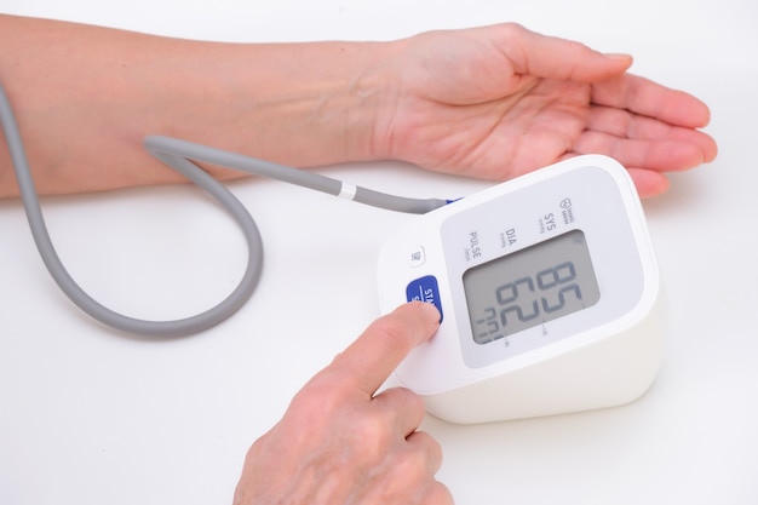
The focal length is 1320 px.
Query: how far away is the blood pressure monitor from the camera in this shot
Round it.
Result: The range from the camera to the blood pressure monitor is 60 cm.
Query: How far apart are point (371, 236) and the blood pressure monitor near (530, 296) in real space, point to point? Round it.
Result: A string stretched from point (371, 236) to the blood pressure monitor near (530, 296) would measure 12 cm.
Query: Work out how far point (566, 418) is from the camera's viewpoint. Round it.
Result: The depth of point (566, 418) is 62 cm.
